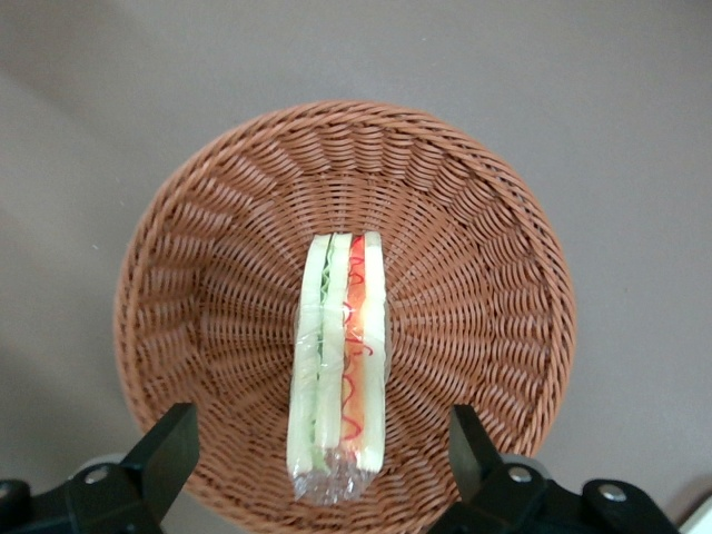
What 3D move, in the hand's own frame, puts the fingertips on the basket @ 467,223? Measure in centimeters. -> 9 cm right / 6 cm up / 16 cm forward
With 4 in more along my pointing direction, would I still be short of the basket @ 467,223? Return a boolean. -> True
